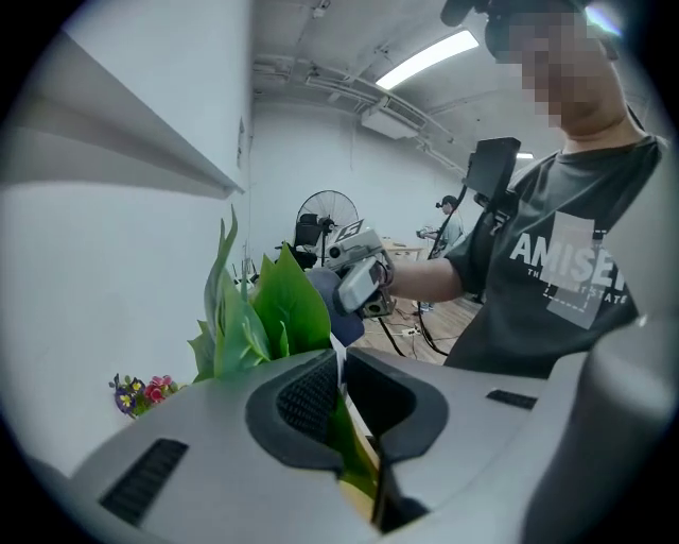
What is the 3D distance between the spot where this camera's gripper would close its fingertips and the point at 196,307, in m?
1.060

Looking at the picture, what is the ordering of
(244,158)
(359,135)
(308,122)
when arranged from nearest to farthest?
(244,158)
(308,122)
(359,135)

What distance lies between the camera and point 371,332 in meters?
1.708

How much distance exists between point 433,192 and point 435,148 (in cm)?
98.9

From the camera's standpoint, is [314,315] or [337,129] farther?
[337,129]

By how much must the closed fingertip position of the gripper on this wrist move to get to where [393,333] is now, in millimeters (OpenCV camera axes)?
(599, 650, 1589)

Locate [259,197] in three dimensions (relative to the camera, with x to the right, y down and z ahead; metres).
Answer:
(-1.187, -1.099, 2.112)

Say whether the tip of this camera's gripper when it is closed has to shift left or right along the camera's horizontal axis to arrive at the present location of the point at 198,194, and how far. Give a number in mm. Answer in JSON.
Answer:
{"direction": "left", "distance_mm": 929}

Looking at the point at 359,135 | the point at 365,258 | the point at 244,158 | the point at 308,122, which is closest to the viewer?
the point at 365,258

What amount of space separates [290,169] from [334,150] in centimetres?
81.5

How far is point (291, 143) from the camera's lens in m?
2.022

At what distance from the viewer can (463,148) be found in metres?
2.363

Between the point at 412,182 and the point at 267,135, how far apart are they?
279.2cm

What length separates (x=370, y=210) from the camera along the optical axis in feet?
9.254

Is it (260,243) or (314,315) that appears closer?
(314,315)

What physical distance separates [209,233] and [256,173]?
151.4 cm

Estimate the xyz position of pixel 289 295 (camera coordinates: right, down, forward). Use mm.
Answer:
(-37, 18, 114)

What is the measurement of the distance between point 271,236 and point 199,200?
5.070 ft

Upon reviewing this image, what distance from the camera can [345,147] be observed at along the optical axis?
2.316 metres

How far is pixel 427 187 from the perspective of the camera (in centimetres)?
306.3

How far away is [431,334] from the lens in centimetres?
171.9

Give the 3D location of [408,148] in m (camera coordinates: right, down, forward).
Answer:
(1.421, -2.516, 2.655)

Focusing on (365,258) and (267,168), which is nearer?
(365,258)

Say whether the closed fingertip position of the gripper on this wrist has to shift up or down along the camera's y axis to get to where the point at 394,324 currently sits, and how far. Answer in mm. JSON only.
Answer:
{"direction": "down", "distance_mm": 596}

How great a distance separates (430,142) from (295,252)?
3.396 meters

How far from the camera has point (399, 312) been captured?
205.5 centimetres

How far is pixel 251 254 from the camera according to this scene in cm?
231.3
